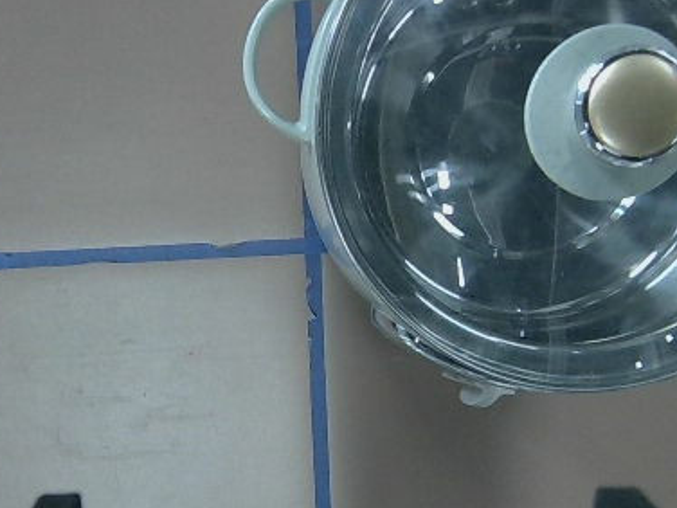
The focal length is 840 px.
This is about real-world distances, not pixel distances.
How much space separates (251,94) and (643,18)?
17.8cm

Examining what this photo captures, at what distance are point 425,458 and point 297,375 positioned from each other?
9.7cm

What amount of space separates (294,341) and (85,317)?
0.431 feet

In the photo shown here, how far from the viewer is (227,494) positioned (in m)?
0.528

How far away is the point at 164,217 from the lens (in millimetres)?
512

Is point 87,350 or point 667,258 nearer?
point 667,258

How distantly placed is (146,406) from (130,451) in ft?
0.104

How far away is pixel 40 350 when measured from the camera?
0.515 m

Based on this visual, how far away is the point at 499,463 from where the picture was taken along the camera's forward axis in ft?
1.757

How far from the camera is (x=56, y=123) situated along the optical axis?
1.657ft

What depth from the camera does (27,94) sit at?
0.503 metres

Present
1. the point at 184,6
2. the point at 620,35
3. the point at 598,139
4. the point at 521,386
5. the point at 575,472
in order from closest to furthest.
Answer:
the point at 598,139 < the point at 620,35 < the point at 521,386 < the point at 184,6 < the point at 575,472

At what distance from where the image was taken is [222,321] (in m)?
0.519

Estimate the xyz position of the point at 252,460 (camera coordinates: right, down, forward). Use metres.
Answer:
(-0.054, 0.131, 0.527)

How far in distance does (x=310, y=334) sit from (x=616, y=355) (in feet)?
0.643

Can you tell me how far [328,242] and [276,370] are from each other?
0.146 meters

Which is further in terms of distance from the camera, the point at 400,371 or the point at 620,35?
the point at 400,371

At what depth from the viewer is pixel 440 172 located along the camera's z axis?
1.325 ft

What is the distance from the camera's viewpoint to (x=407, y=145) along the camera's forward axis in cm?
40.1

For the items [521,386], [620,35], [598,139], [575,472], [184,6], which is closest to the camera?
[598,139]

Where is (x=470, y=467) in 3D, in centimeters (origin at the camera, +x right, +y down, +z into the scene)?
(8.4, 13.6, 53.5)

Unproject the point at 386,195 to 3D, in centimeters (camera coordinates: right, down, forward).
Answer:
(2.2, -2.7, 39.9)

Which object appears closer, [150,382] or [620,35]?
[620,35]
